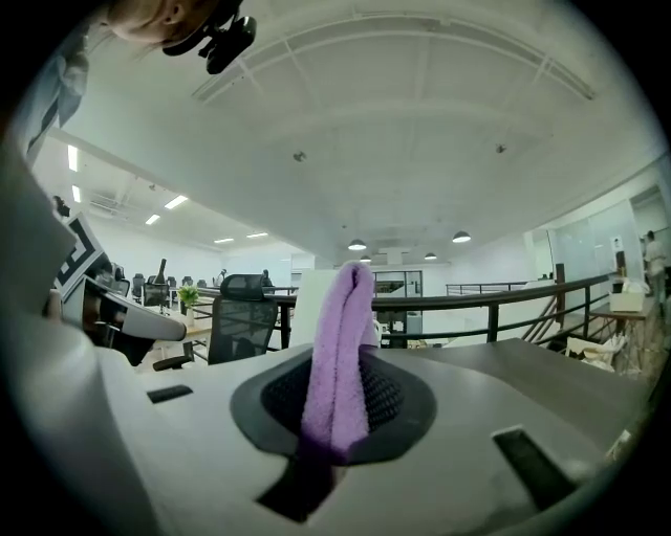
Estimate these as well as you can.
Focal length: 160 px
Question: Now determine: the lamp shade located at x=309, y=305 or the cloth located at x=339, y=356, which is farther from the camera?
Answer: the lamp shade

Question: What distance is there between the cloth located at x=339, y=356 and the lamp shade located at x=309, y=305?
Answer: 0.7ft

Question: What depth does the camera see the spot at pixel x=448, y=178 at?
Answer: 9.4ft

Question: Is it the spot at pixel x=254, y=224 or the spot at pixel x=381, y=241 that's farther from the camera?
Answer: the spot at pixel x=381, y=241

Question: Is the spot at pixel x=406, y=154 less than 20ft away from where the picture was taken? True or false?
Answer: true

